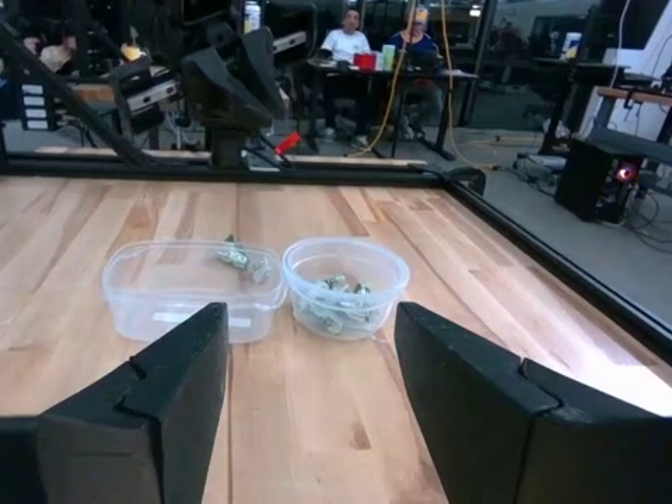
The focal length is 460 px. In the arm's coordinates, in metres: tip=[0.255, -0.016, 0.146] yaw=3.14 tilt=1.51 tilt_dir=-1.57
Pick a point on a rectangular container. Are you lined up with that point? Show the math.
Rectangular container: pixel (195, 286)
Spot straight below the gripper: below the image
Offset right in the image ≈ -0.085 m
Offset up in the image ≈ 0.290 m
Image right, in the arm's axes = (cos(yaw), sin(yaw)) = (cos(3.14), sin(3.14)) = (-1.000, 0.002)
Image up, in the arm's axes = (-sin(yaw), cos(yaw)) = (-0.002, -1.000)
Move = offset right × image right + offset up × image up = -0.085 × (-1.000, 0.002) + 0.290 × (-0.002, -1.000) = (0.084, -0.290) m
New position = tip + move = (0.255, -0.016) + (0.084, -0.290) = (0.339, -0.306) m
Distance to move = √(0.084² + (-0.290)²) = 0.302 m
Lined up (within 0.02 m)? 0.302 ≥ 0.02, so no
